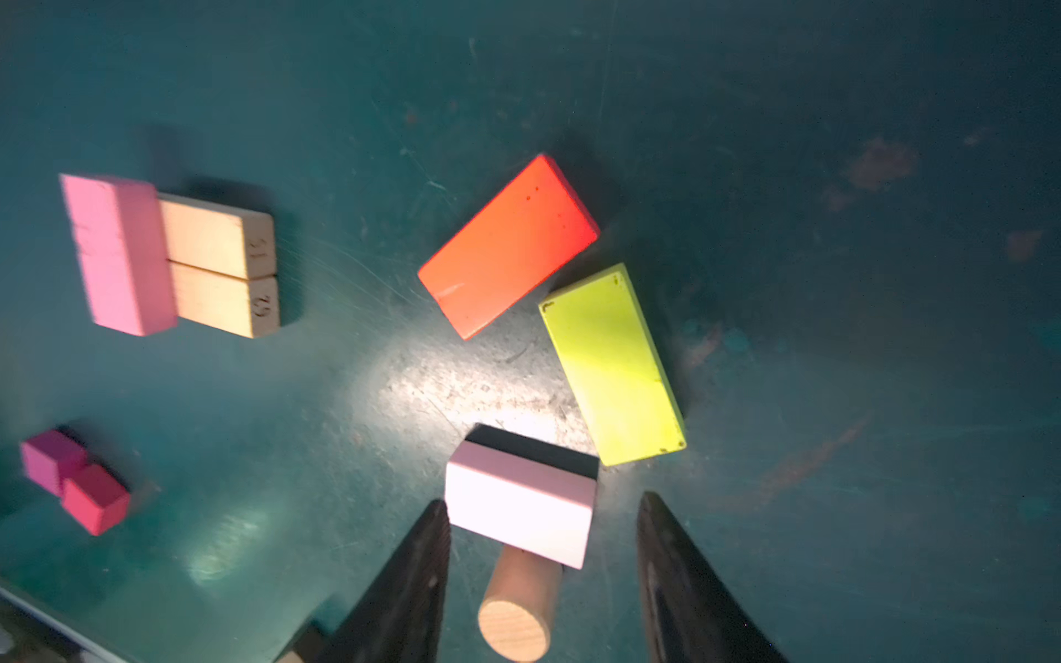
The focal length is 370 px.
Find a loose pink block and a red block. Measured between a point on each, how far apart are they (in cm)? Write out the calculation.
Loose pink block: pixel (520, 504), depth ≈ 14.5 cm
Red block: pixel (509, 246), depth ≈ 12.1 cm
Gap across the image ≈ 9.1 cm
Depth gap = 14.5 - 12.1 = 2.4 cm
Total distance = √(gap across the image² + depth gap²) = √(9.1² + 2.4²) = 9.4 cm
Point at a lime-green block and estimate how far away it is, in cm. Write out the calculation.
Pixel: (614, 368)
Opposite edges: (579, 281), (647, 458)
Apparent size = √((647 - 579)² + (458 - 281)²) = 190 px
True size ≈ 6.2 cm
Distance from the camera = focal length · true size / apparent size = 370 · 6.2 / 190 = 12.1 cm
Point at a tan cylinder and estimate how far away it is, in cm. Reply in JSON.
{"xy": [517, 614], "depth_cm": 14.1}
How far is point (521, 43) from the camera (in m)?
0.12
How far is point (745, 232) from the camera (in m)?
0.12
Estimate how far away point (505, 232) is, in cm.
12.0
